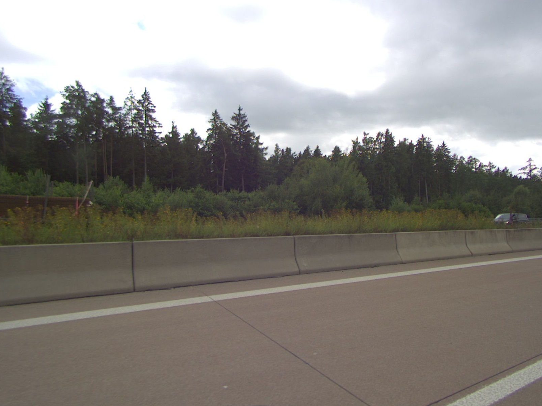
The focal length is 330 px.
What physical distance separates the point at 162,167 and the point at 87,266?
71.2 m

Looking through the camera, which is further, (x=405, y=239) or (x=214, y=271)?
(x=405, y=239)

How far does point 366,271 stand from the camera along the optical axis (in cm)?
769

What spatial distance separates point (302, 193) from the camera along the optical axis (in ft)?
194

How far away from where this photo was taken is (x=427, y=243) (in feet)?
33.8

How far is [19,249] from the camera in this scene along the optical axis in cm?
495

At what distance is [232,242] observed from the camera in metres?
6.83

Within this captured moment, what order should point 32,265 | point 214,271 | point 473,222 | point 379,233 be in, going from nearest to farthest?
point 32,265 → point 214,271 → point 379,233 → point 473,222

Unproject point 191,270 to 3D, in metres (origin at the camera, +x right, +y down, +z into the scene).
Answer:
(-1.51, 1.24, 6.30)

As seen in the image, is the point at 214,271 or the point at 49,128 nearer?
the point at 214,271

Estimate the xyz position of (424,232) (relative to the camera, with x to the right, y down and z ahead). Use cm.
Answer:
(468, 88, 1032)

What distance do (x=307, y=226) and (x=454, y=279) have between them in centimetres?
331

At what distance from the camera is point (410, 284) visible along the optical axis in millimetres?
6524

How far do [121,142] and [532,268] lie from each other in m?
76.0

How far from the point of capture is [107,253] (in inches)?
219

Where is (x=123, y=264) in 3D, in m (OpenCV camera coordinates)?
(-2.57, 1.02, 5.70)

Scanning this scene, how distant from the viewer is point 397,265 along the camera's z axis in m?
8.62

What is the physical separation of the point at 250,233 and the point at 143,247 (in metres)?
2.36

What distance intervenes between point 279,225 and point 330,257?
1.48 meters

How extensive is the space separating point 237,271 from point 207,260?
2.09 feet

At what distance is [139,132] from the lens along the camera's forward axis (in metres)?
69.4

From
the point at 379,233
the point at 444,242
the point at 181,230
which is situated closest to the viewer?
the point at 181,230

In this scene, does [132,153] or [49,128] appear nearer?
[49,128]
